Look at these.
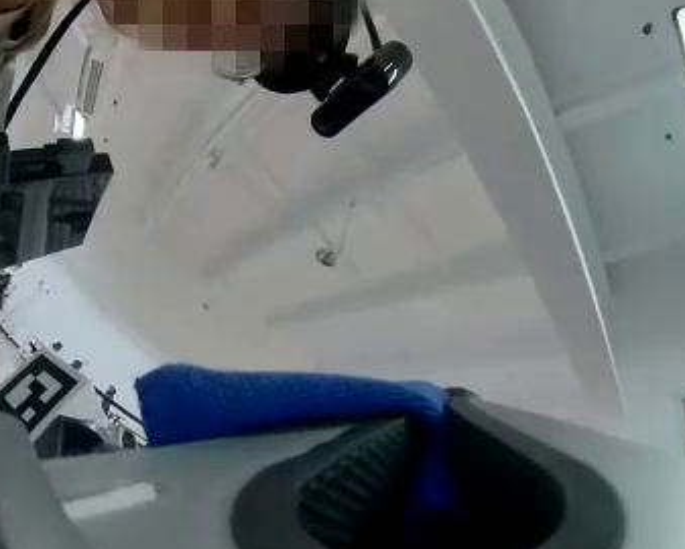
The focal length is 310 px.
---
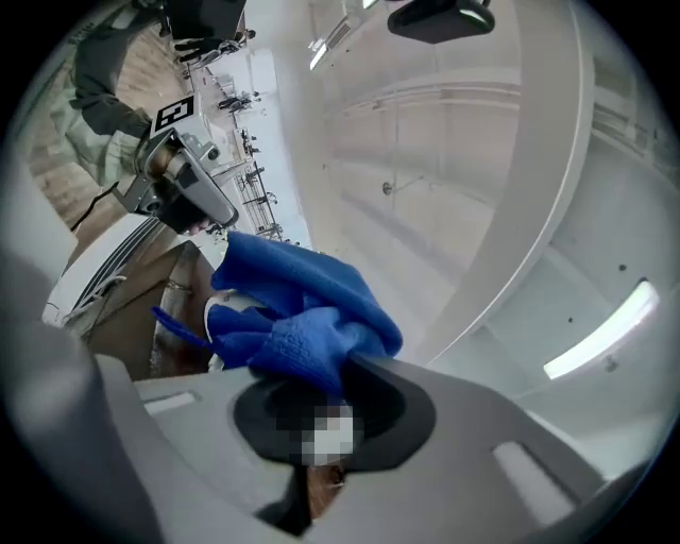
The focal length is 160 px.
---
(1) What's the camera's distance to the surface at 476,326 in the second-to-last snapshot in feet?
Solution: 11.0
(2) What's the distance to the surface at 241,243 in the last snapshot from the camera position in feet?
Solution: 0.3
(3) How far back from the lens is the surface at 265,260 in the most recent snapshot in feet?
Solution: 0.3
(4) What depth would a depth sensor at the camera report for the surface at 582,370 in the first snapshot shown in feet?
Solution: 4.3
